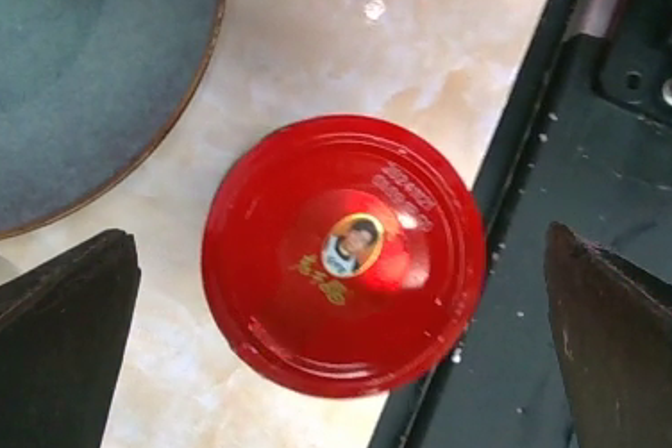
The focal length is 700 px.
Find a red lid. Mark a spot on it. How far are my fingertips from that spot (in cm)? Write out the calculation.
Where the fingertips would meet: at (337, 246), depth ~ 14.9 cm
Red lid: at (345, 261), depth ~ 15.8 cm
Ahead = object depth - fingertip depth = 15.8 - 14.9 = 0.9 cm
Right of the fingertips ~ 0.2 cm
Down from the fingertips ~ 0.5 cm
Total distance = sqrt(ahead**2 + right**2 + down**2) = sqrt(0.9**2 + 0.2**2 + 0.5**2) = 1.0 cm
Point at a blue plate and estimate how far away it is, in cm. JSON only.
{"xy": [27, 97], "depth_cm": 27.0}
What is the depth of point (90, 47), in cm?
27.2
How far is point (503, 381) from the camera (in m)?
0.30
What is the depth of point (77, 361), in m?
0.12
